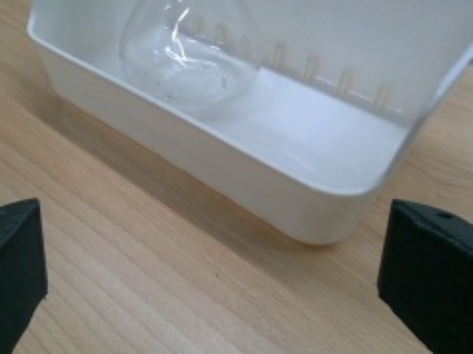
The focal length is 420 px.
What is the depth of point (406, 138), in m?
0.141
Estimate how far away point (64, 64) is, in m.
0.234
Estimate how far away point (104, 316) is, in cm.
18.4
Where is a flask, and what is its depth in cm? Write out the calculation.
Pixel: (192, 41)
Edges: (121, 40), (255, 40)
Span in pixels = 255 − 121 = 134 px
True span ≈ 10.0 cm
Depth = focal length × true span ÷ span in pixels = 420 × 10.0 ÷ 134 = 31.3 cm
